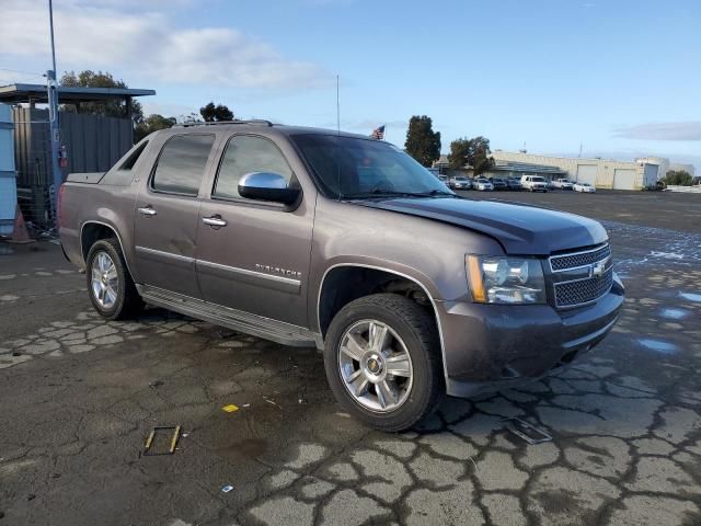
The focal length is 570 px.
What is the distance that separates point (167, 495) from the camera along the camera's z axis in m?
2.74

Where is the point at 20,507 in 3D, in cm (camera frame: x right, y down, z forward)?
(-151, 112, 262)

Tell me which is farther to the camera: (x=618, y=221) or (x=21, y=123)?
(x=618, y=221)

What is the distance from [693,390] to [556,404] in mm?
1144

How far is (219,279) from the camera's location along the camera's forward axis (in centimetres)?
427

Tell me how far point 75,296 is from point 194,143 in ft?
9.65

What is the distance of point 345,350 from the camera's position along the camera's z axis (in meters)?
3.56

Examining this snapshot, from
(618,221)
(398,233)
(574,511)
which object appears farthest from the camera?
(618,221)

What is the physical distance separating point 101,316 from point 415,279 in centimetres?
376

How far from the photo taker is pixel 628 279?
830 cm

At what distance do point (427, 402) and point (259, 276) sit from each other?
148 cm

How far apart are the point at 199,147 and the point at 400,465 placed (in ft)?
9.73

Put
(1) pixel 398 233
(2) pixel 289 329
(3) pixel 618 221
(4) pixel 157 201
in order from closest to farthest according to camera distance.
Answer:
(1) pixel 398 233 < (2) pixel 289 329 < (4) pixel 157 201 < (3) pixel 618 221

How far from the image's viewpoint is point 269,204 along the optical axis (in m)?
3.94

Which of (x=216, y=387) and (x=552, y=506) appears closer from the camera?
(x=552, y=506)

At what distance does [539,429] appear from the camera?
355 centimetres

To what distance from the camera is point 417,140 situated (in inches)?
3012

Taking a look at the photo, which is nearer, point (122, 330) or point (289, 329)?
point (289, 329)

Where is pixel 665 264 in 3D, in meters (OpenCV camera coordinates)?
(5.46, 0.03, 9.95)

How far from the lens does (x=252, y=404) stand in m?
3.78

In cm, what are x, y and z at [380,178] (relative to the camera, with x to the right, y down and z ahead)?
(23, -64, 431)

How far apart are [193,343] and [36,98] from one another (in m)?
12.0

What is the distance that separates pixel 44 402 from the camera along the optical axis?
3713 millimetres
